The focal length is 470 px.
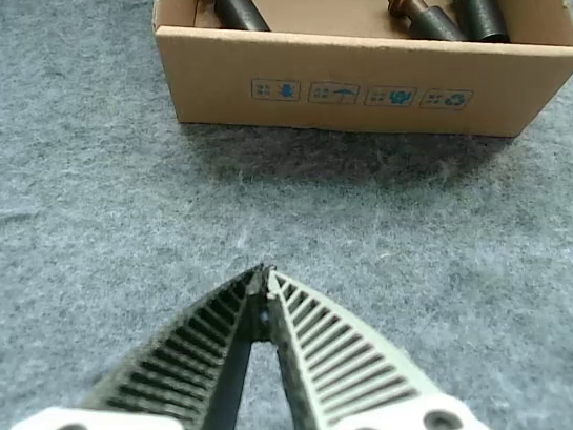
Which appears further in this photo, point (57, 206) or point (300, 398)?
point (57, 206)

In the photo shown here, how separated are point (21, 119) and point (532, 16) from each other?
22.1 cm

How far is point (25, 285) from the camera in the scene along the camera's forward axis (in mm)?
173

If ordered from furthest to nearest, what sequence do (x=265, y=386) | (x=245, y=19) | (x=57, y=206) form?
(x=245, y=19) → (x=57, y=206) → (x=265, y=386)

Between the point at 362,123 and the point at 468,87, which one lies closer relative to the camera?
the point at 468,87

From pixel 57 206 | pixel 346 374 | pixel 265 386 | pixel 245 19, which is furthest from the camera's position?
pixel 245 19

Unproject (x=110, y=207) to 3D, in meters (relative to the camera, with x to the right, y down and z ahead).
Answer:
(-0.069, -0.003, 0.187)

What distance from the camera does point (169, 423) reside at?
75 millimetres

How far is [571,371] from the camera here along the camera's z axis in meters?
0.167

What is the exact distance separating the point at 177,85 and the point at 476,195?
0.128 meters

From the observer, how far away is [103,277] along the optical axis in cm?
17.5

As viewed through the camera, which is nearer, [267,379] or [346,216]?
[267,379]

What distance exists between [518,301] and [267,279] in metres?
0.107

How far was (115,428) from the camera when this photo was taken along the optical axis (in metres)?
0.074

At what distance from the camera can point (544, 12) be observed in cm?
19.1

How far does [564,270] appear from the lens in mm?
183

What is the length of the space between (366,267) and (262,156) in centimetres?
6.3

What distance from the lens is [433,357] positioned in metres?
0.168

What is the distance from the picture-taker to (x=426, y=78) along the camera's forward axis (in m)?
0.174

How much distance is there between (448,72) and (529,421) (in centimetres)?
12.4

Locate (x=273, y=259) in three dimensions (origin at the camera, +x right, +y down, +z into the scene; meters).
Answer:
(-0.005, 0.017, 0.180)

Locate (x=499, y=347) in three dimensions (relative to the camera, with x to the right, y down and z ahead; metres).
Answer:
(0.076, 0.047, 0.170)

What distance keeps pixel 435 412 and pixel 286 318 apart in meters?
0.040
